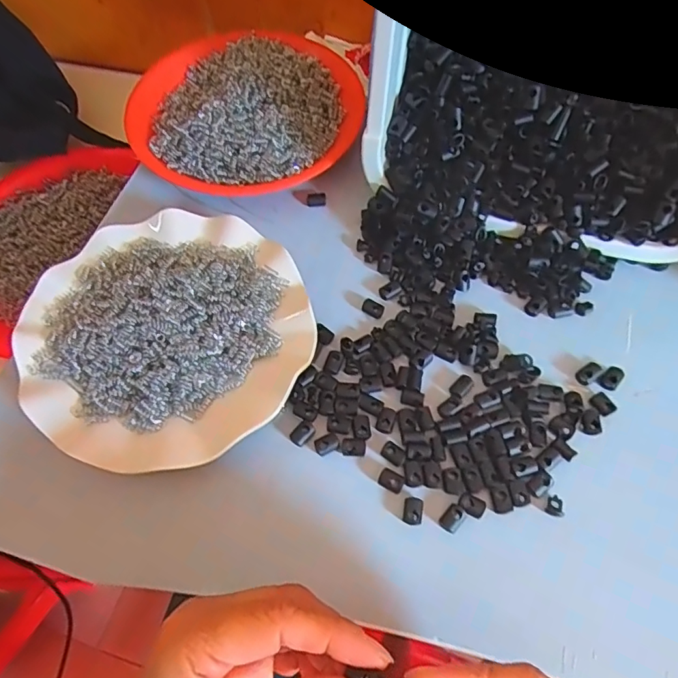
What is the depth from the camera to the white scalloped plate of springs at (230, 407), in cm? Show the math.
Opposite edges: (11, 341), (317, 341)
Physical size across the line of sight ≈ 20.3 cm
Apparent size = 317 - 11 = 306 px
Focal length ≈ 490 px
Depth = focal length · physical size / apparent size = 490 · 20.3 / 306 = 32.5 cm
